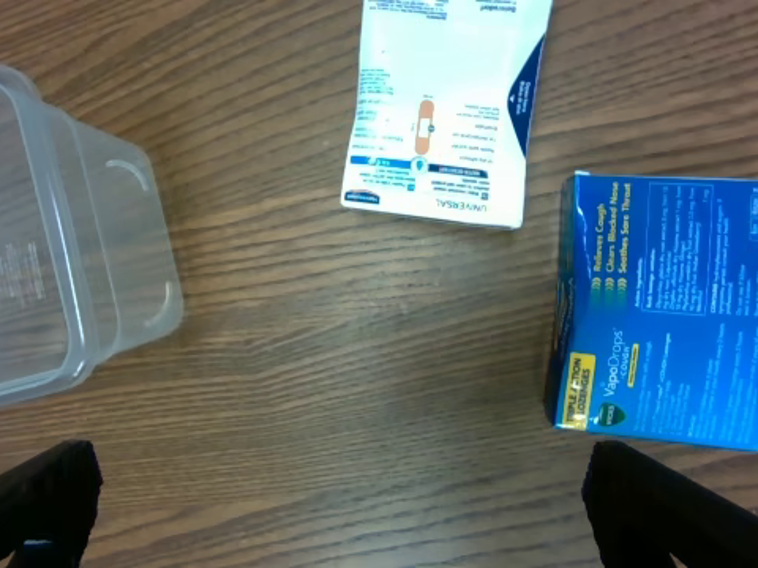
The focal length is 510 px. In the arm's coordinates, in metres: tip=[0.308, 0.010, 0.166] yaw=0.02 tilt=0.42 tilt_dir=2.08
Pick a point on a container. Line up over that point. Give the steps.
Container: pixel (8, 276)
Where the gripper would land: (406, 329)
Offset right in the image ≈ -0.252 m
Offset up in the image ≈ 0.022 m
Image right, in the arm's axes = (cos(yaw), sin(yaw)) = (cos(0.02), sin(0.02)) = (1.000, 0.020)
Image up, in the arm's axes = (-sin(yaw), cos(yaw)) = (-0.020, 1.000)
Move = offset right × image right + offset up × image up = -0.252 × (1.000, 0.020) + 0.022 × (-0.020, 1.000) = (-0.252, 0.017) m
Goal = tip + move = (0.308, 0.010) + (-0.252, 0.017) = (0.056, 0.027) m
Length of the move = √((-0.252)² + 0.017²) = 0.253 m
Lined up before the move (within 0.02 m)? 0.253 ≥ 0.02, so no
